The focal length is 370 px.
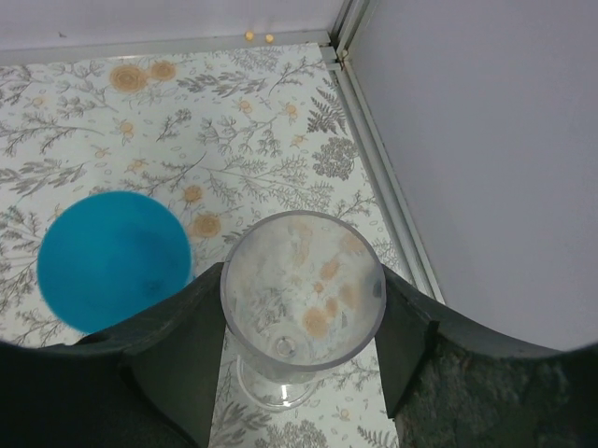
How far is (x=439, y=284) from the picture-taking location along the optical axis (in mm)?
459

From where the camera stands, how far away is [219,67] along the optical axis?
461 mm

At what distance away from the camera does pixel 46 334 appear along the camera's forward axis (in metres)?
0.329

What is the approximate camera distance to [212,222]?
0.398m

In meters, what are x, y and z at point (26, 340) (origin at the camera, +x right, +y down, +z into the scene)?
(-0.247, 0.101, 0.324)

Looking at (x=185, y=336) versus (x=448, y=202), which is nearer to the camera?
(x=185, y=336)

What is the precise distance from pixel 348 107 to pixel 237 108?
0.152 metres

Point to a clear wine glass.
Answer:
(302,279)

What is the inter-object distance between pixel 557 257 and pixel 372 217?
0.193 metres

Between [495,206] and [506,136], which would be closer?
[506,136]

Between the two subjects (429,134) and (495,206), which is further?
(429,134)

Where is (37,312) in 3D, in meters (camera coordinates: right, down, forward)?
(-0.243, 0.077, 0.333)

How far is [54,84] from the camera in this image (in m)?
0.403

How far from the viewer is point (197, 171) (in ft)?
1.351

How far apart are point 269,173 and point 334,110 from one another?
0.432 ft

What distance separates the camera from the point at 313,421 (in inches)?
14.16

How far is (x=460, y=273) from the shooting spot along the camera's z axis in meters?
0.429

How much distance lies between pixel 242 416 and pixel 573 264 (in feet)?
1.062

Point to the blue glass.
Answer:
[112, 258]
